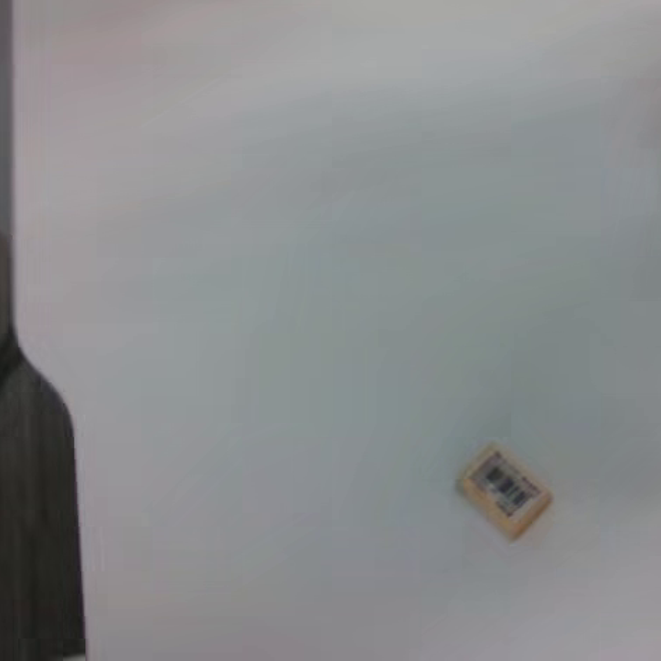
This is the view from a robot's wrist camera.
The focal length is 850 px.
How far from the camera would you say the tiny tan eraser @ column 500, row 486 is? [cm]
approx. 32.1 cm
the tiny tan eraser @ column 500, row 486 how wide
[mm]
approx. 31 mm
